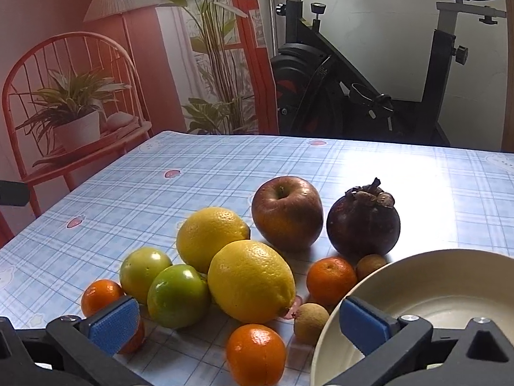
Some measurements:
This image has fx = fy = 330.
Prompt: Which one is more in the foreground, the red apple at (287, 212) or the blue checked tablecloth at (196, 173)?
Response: red apple

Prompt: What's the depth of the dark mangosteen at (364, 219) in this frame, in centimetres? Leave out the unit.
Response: 22.9

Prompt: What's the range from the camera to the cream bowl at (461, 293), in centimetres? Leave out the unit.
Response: 19.5

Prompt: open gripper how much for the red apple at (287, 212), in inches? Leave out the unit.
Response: 2.3

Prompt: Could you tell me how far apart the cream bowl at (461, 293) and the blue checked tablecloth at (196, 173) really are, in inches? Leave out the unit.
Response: 14.5

